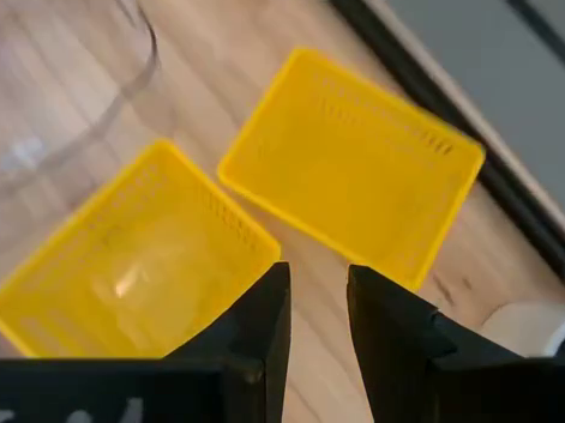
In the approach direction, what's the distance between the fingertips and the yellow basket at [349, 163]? 8.6 in
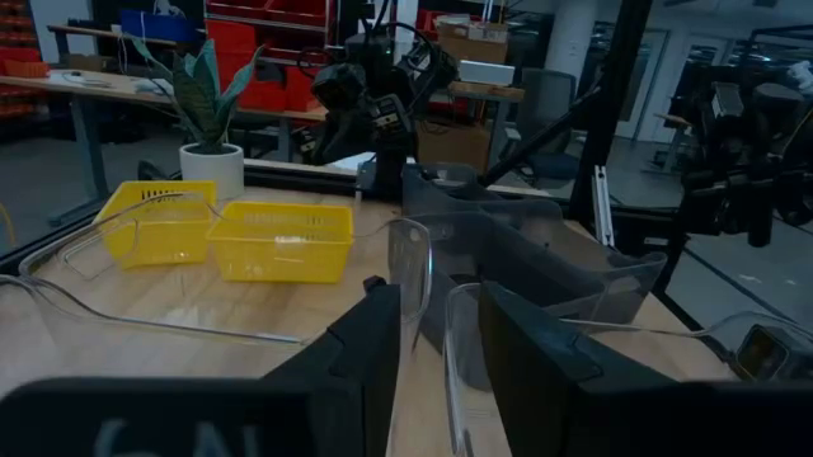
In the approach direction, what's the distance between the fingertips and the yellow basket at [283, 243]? 12.0 in
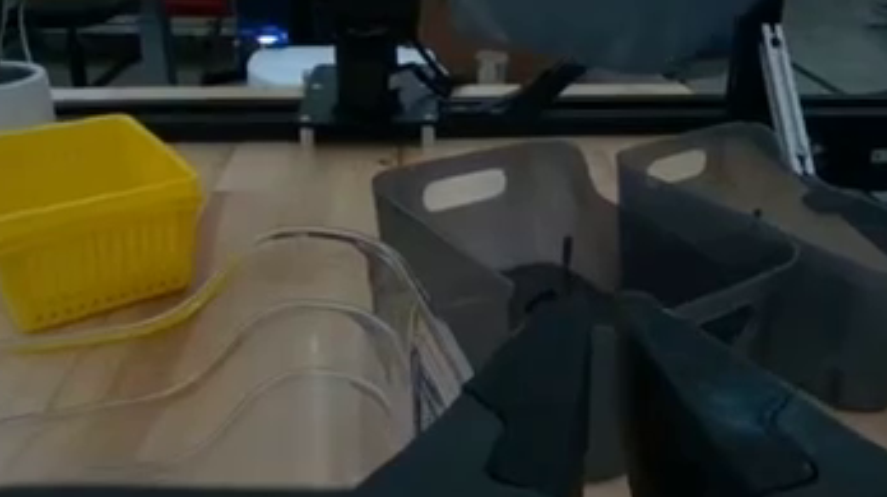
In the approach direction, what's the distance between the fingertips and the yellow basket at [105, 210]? 12.0 in
